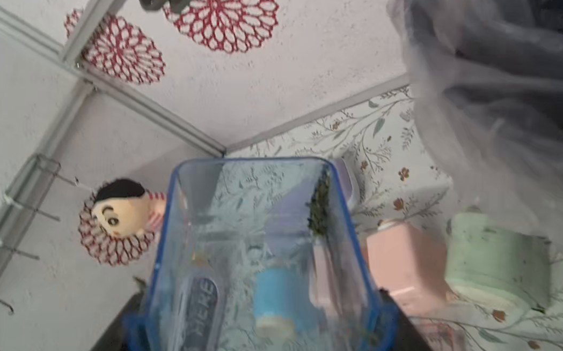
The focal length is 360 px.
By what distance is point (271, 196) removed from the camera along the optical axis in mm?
125

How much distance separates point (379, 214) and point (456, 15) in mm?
351

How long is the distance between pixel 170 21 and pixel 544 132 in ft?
1.971

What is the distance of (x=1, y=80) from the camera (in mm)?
660

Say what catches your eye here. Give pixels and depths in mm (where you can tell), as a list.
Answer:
- blue tray (251, 282)
- shavings (319, 211): 123 mm

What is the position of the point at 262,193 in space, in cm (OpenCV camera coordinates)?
(-0.7, 0.5, 12.5)

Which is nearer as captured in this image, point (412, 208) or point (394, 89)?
point (412, 208)

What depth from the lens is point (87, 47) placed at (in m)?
0.707

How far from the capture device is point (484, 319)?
1.238ft

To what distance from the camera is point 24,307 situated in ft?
2.163

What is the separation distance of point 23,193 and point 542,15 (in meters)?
0.790

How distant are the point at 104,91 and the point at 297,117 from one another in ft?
1.463

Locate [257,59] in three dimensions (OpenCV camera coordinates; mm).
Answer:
(-44, -202, 639)

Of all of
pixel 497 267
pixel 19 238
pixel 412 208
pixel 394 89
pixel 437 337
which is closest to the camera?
pixel 497 267

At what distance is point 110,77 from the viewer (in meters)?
0.782

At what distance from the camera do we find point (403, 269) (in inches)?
14.40

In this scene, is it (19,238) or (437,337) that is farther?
(19,238)

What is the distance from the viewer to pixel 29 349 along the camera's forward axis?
2.166ft
